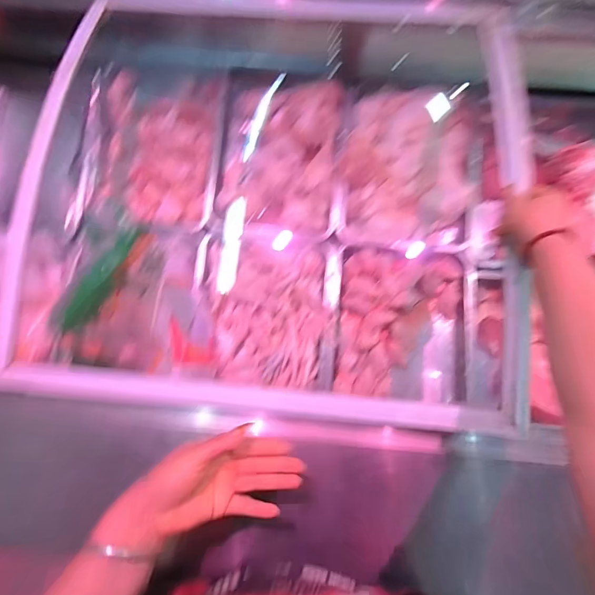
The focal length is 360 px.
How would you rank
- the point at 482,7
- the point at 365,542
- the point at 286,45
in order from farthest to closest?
the point at 286,45 → the point at 482,7 → the point at 365,542

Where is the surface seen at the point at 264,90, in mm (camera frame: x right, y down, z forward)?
(-76, -467, 804)

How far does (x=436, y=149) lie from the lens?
2.561 ft

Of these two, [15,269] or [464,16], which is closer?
[15,269]

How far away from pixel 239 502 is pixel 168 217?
2.036 ft

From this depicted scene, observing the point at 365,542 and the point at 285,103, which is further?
the point at 285,103

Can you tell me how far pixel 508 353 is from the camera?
0.475m

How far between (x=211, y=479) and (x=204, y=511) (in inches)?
1.17

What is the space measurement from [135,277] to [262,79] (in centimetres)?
54.4

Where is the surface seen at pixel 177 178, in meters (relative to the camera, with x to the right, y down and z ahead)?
(-0.275, -0.273, 0.816)

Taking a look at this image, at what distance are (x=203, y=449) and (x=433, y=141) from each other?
755mm

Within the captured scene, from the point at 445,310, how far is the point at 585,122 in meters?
0.674

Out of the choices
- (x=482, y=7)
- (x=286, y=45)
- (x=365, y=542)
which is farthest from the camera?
(x=286, y=45)

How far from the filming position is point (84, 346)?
688 millimetres

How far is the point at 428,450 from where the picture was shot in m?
0.500

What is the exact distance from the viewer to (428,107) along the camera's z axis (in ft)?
2.479

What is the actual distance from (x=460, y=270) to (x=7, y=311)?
0.799 meters

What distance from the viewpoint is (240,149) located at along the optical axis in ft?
2.665

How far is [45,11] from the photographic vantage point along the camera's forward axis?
1.013 meters

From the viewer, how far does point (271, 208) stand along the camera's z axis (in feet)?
2.581

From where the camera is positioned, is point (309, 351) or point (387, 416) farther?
point (309, 351)

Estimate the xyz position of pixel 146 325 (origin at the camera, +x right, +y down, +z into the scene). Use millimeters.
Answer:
(-261, 49, 612)

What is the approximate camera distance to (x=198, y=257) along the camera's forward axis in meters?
0.773
